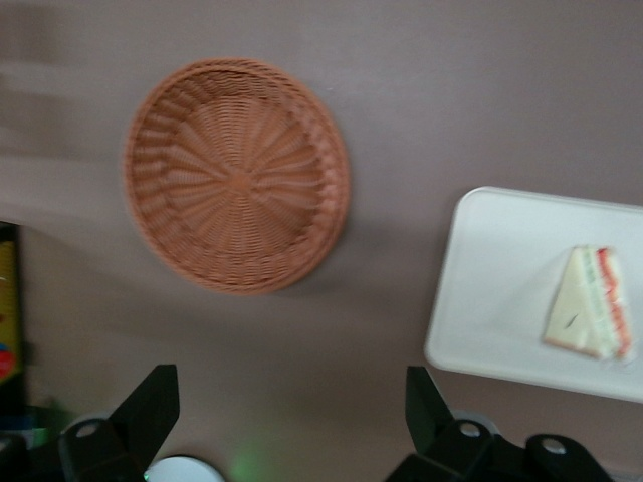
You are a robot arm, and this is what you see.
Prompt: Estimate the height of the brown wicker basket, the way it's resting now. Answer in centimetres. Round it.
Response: 6 cm

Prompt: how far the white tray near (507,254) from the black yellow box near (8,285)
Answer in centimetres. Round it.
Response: 74 cm

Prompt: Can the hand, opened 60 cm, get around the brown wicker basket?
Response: yes

